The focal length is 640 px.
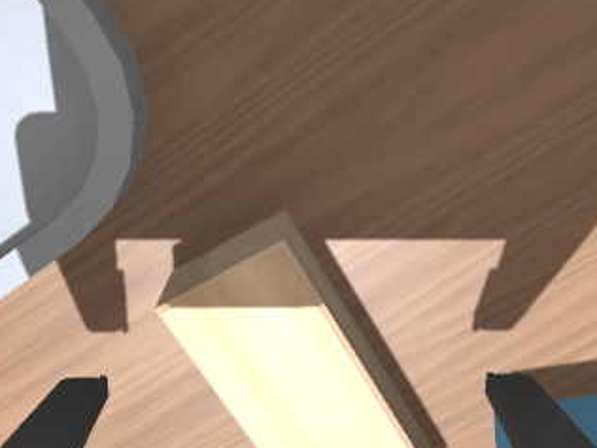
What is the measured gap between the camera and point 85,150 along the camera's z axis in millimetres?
112

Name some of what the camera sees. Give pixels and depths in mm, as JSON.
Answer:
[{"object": "block", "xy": [308, 390], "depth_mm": 112}]

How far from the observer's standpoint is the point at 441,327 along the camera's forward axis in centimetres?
12.7

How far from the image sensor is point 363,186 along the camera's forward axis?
117 millimetres

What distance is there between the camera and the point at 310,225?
0.120 m

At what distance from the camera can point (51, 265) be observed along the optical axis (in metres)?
0.123

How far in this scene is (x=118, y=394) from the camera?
0.436 feet

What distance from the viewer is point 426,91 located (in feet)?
0.366

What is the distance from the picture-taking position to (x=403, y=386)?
13.2cm
